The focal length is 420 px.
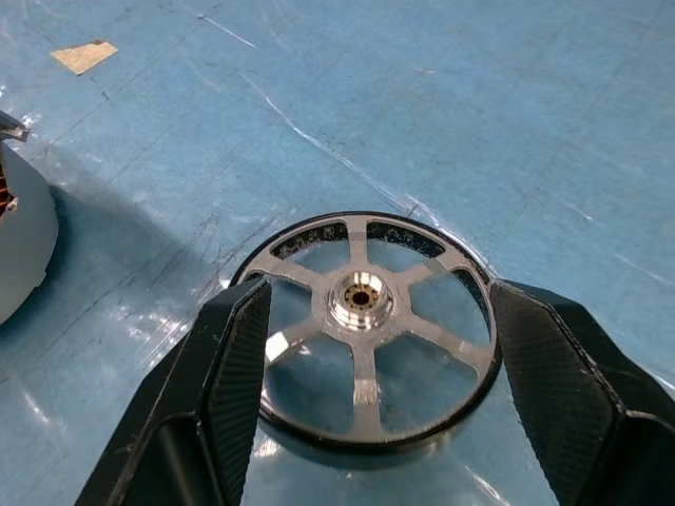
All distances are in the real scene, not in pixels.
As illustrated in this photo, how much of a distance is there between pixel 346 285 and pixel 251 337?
0.06m

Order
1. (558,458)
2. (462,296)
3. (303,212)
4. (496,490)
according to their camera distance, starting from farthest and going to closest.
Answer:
1. (303,212)
2. (462,296)
3. (496,490)
4. (558,458)

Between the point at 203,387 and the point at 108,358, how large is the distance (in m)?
0.11

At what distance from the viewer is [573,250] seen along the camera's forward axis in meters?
0.16

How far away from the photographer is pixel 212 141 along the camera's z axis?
7.52 inches

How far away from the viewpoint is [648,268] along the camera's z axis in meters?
0.15

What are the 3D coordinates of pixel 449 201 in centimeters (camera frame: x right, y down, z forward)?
(4.9, -2.2, 17.0)

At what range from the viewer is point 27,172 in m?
0.16

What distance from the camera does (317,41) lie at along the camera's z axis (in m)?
0.22

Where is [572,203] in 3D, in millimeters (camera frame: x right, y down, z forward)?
(98, -21, 167)

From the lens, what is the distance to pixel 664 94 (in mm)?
190

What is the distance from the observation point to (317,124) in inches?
7.58

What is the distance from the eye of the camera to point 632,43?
20.6 cm

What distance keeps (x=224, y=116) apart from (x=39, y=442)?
0.15m

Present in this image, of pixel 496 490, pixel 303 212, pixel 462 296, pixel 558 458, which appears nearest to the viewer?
pixel 558 458

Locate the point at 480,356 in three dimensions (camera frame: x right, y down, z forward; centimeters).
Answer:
(4.6, 3.1, 12.8)

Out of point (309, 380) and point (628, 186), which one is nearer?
point (309, 380)

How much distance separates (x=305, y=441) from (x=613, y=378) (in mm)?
92

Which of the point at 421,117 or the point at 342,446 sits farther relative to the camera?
the point at 421,117

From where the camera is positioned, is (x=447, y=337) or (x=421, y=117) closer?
(x=447, y=337)

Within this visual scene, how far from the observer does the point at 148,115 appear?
0.20 meters

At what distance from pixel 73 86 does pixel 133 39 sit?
4.2 centimetres
